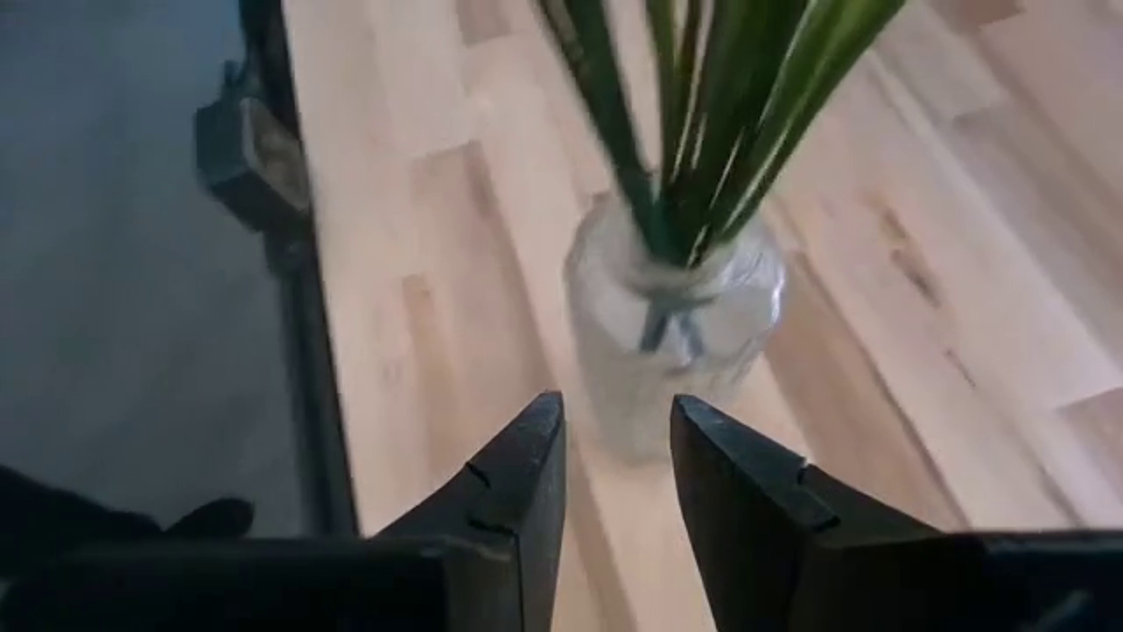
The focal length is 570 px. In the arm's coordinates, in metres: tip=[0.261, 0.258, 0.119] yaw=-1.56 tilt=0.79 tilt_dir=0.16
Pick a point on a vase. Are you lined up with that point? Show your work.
Vase: at (676, 325)
Where the gripper would land if lowered straight down: (644, 493)
Offset right in the image ≈ 0.011 m
Offset up in the image ≈ 0.022 m
Image right, in the arm's axes = (cos(yaw), sin(yaw)) = (cos(-1.56), sin(-1.56)) = (0.011, -1.000)
Image up, in the arm's axes = (-sin(yaw), cos(yaw)) = (1.000, 0.011)
Move = offset right · image right + offset up · image up = 0.011 · (0.011, -1.000) + 0.022 · (1.000, 0.011) = (0.022, -0.011) m
New position = tip + move = (0.261, 0.258) + (0.022, -0.011) = (0.283, 0.247) m
Length of the move = √(0.022² + (-0.011)²) = 0.025 m
Lined up (within 0.02 m)? 0.025 ≥ 0.02, so no
